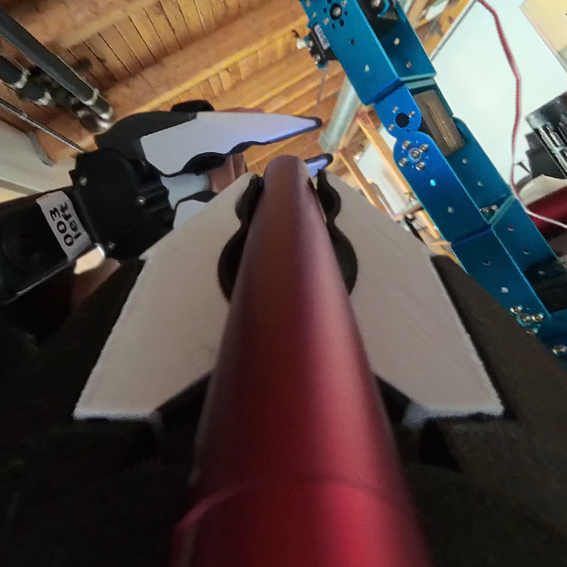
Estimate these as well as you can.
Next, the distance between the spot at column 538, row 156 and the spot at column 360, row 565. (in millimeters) 3945
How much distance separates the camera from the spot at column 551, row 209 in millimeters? 585
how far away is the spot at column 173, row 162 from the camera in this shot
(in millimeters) 216
